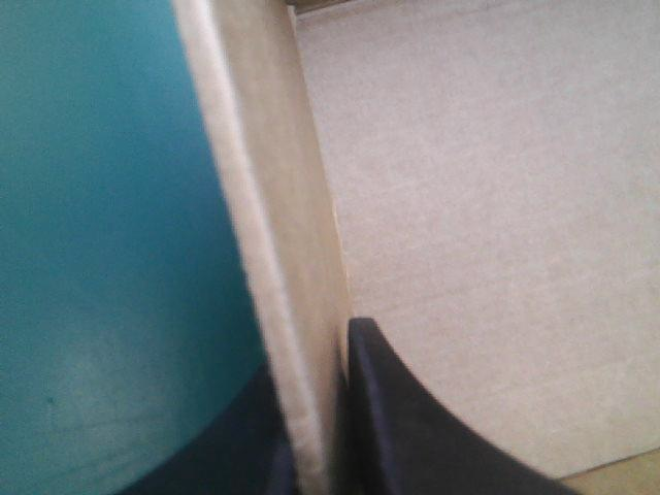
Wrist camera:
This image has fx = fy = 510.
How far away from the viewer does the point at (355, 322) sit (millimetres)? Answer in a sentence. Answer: Looking through the camera, the point at (355, 322) is about 113 mm away.
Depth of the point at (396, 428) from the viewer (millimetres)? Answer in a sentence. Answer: Relative to the camera, the point at (396, 428) sits at a depth of 73 mm.
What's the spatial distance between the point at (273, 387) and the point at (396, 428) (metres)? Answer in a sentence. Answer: The distance from the point at (273, 387) to the point at (396, 428) is 0.023 m.
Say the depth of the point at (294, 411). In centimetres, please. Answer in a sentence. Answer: The distance from the camera to the point at (294, 411) is 7.4 cm.
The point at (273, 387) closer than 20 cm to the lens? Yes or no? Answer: Yes.
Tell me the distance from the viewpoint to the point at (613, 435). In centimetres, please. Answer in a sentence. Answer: From the lens, the point at (613, 435) is about 19.1 cm away.
